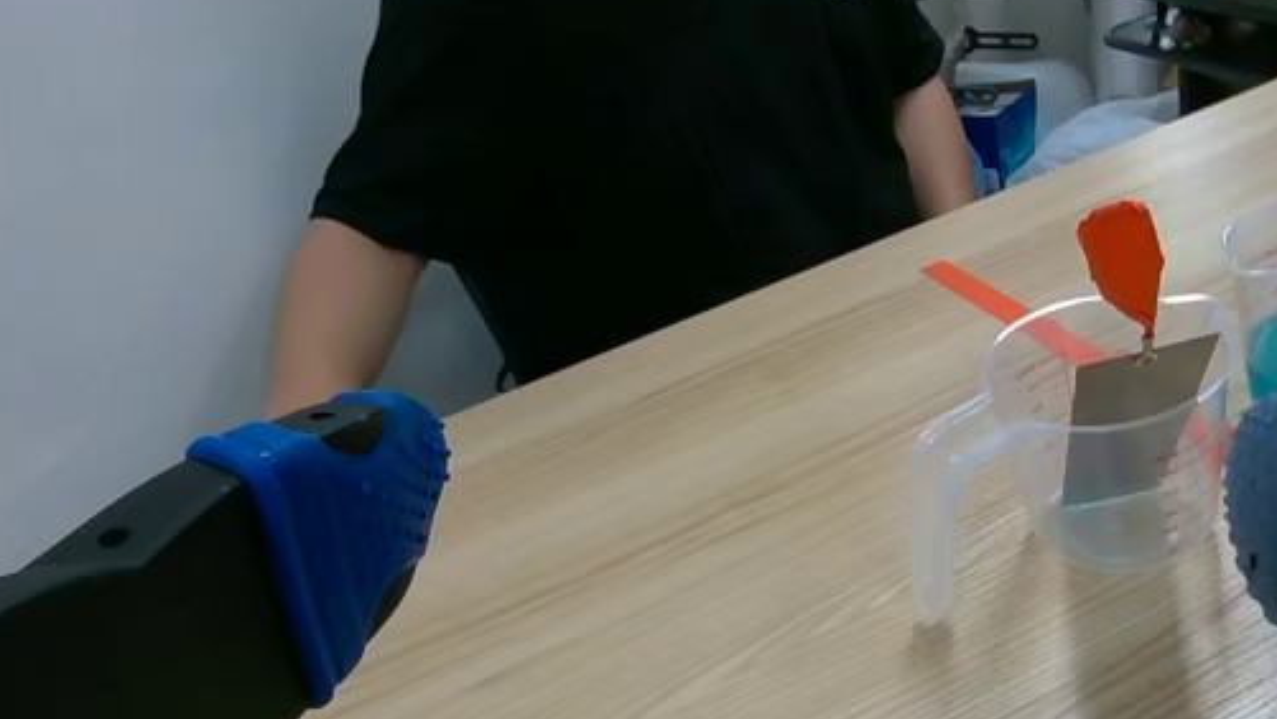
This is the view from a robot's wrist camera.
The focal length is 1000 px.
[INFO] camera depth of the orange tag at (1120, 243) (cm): 26.5
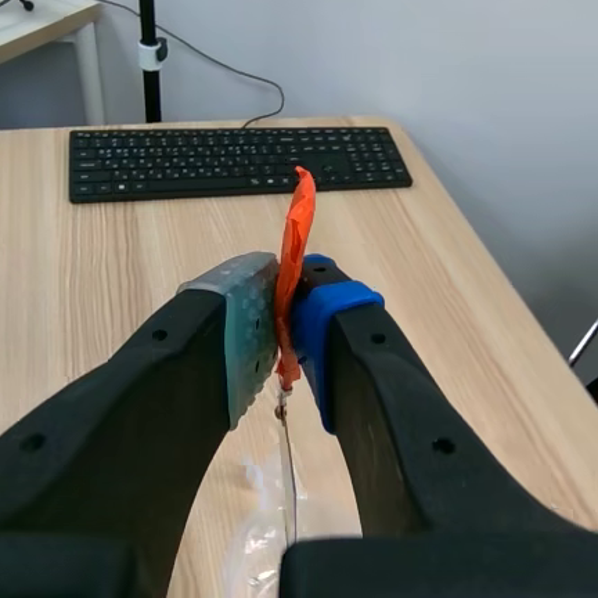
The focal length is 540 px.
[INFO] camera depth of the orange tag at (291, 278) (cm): 11.9
